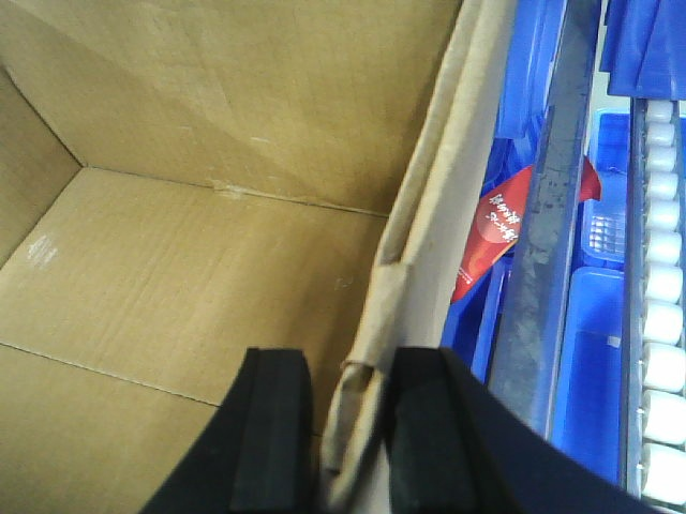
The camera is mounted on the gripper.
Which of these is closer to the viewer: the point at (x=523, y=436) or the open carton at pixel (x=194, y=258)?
Pretty sure it's the point at (x=523, y=436).
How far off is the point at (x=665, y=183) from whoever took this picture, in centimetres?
Looks like 44.7 cm.
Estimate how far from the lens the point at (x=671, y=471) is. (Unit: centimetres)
Close to 30.2 cm.
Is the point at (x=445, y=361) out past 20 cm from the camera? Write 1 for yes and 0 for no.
0
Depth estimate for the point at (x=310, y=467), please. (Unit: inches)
I'd estimate 3.5 in.
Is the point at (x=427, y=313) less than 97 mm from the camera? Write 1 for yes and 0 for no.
0
